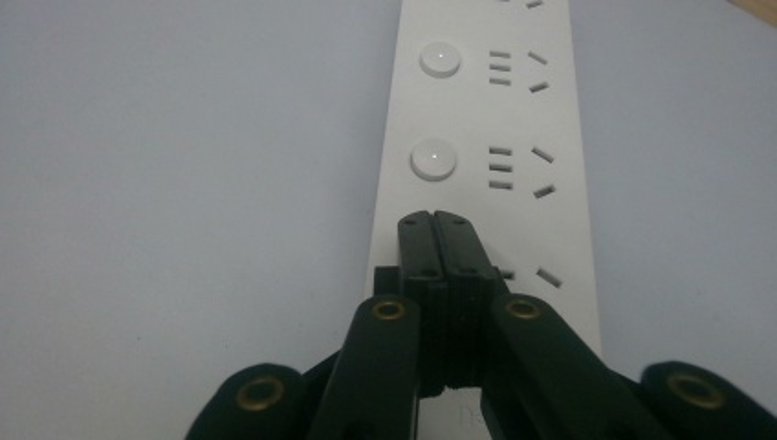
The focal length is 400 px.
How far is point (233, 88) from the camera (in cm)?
17.1
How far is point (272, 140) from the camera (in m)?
0.162
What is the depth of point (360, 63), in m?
0.180
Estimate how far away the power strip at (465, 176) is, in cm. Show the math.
Physical span: about 6.4 cm
Endpoints: (380, 176), (583, 176)
Apparent span = 583 - 380 = 203 px
Distance from the camera = focal length * physical span / apparent span = 400 * 6.4 / 203 = 12.6 cm
